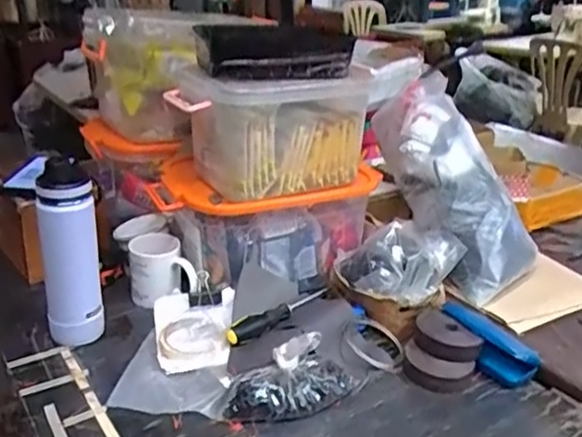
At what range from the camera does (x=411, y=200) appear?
1.105 meters

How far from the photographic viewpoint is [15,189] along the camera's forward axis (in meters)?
1.009

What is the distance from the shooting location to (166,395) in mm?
784

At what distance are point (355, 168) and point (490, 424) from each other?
0.425 metres

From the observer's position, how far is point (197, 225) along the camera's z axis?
3.022 feet

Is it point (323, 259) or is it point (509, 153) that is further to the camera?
point (509, 153)

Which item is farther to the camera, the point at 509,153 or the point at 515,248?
the point at 509,153

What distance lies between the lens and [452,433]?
0.773 m

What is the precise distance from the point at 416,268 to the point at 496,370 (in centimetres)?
17.6

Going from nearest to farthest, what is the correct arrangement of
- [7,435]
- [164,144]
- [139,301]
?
[139,301]
[164,144]
[7,435]

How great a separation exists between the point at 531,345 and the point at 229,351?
0.436 metres

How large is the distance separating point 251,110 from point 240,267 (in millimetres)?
255

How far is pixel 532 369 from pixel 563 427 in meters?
0.091

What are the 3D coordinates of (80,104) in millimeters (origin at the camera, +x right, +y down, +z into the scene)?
(-781, -423, 2311)

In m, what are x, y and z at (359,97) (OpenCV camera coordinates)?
(0.102, -0.180, 0.929)

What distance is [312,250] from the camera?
101.3 cm

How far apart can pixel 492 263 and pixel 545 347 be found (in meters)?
0.158

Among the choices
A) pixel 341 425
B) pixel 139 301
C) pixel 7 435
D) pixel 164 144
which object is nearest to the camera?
pixel 341 425

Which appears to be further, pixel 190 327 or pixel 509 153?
pixel 509 153

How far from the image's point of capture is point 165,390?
2.608 ft

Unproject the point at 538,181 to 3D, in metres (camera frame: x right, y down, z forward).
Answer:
(0.548, -0.081, 1.379)

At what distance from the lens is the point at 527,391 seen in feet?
2.774

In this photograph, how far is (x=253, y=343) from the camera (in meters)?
0.875
